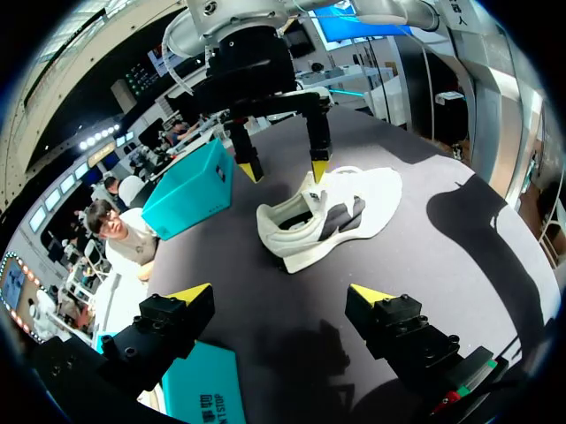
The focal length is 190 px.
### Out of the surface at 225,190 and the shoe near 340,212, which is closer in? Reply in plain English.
The shoe near 340,212 is nearer the lens.

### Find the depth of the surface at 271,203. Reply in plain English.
It's 48.6 centimetres away.

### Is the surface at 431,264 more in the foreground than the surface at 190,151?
Yes

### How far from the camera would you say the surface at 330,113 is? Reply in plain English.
Somewhere near 82.3 centimetres.

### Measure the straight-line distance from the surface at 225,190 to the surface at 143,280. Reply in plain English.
roughly 97.9 centimetres

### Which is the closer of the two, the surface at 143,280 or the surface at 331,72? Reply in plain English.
The closer one is the surface at 143,280.

